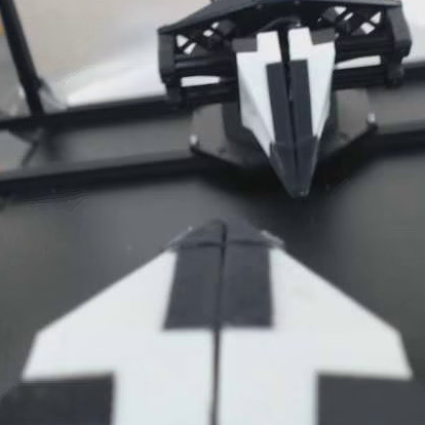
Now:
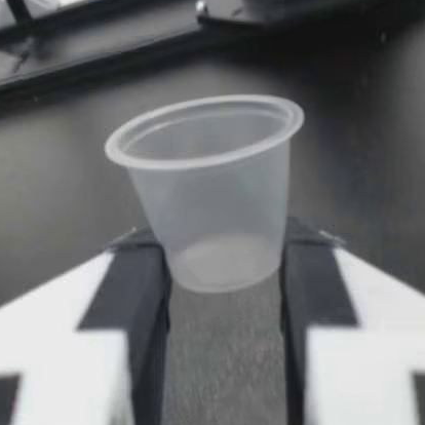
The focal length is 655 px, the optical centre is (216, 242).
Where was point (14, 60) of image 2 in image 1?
[26, 146]
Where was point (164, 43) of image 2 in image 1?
[162, 162]
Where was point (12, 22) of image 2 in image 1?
[28, 113]
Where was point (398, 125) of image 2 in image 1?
[333, 262]
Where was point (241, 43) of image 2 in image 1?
[222, 171]
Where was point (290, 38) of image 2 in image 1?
[259, 174]
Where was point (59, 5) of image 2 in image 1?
[68, 105]
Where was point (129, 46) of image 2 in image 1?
[134, 160]
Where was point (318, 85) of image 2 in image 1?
[279, 219]
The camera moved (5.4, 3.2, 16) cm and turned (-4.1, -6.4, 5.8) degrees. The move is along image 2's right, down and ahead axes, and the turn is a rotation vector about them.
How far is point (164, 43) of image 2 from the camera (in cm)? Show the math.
In image 1: (162, 162)
Lens distortion: small
Without the rotation = (162, 162) rotated by (4.1, 6.4, -5.8) degrees = (225, 117)
Parallax in y = 117 - 43 = 74 px
Pixels from centre = 117 - 242 = -125 px
Depth = (focal length × move down - pixels from centre × move ahead) / parallax = (655 × 3.2 - (-125) × 16) / 74 = (2096 - (-2000)) / 74 = 4096 / 74 = 55.4 cm
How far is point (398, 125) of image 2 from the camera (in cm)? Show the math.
In image 1: (333, 262)
Lens distortion: small
Without the rotation = (333, 262) rotated by (4.1, 6.4, -5.8) degrees = (410, 199)
Parallax in y = 199 - 125 = 74 px
Pixels from centre = 199 - 242 = -43 px
Depth = (focal length × move down - pixels from centre × move ahead) / parallax = (655 × 3.2 - (-43) × 16) / 74 = (2096 - (-688)) / 74 = 2784 / 74 = 37.6 cm
